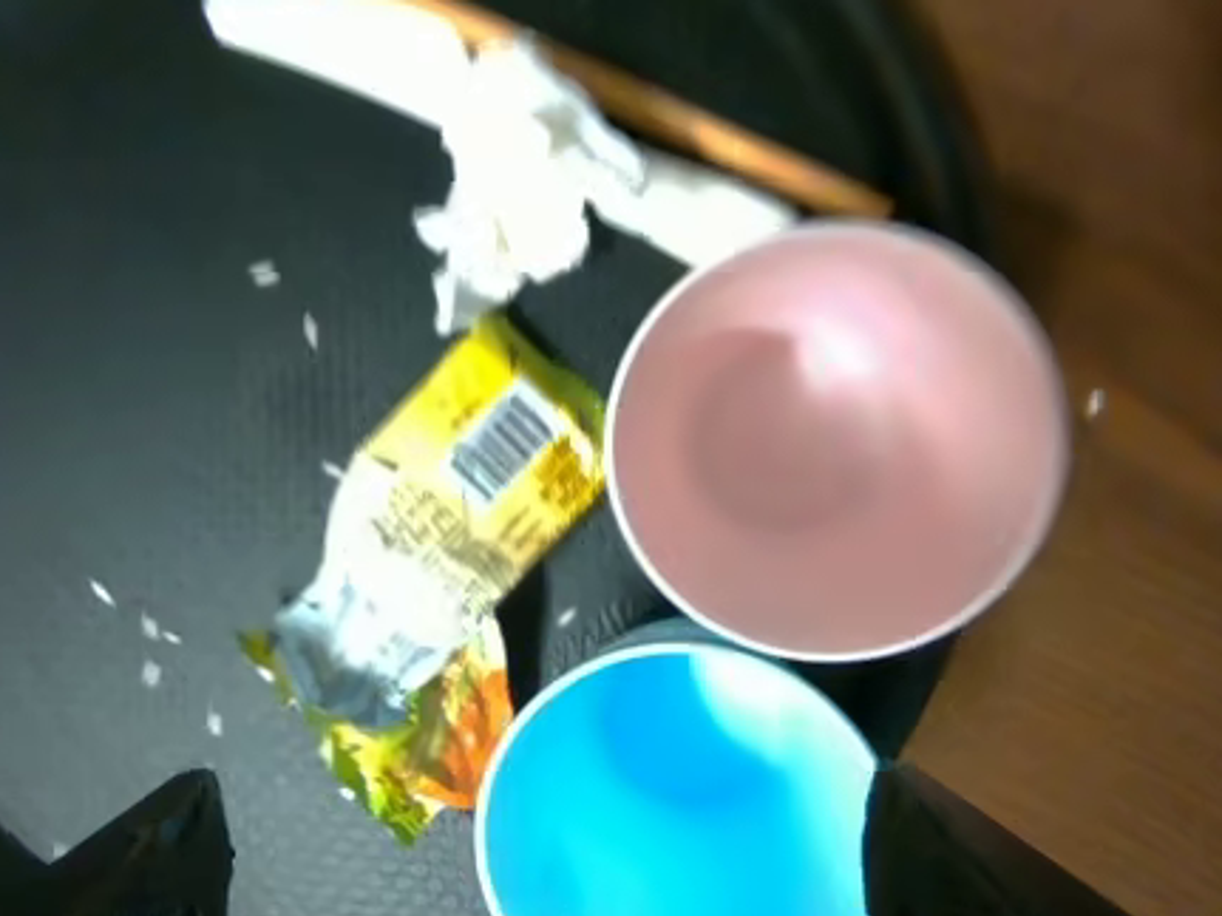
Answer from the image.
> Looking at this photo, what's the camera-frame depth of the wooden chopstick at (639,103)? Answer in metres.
0.233 m
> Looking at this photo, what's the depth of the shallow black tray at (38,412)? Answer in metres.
0.275 m
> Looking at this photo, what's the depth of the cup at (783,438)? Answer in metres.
0.224 m
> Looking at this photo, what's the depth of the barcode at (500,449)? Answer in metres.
0.231 m
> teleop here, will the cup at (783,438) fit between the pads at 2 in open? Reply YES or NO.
NO
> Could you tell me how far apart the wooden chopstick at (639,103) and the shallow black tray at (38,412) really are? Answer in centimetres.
19.6 cm
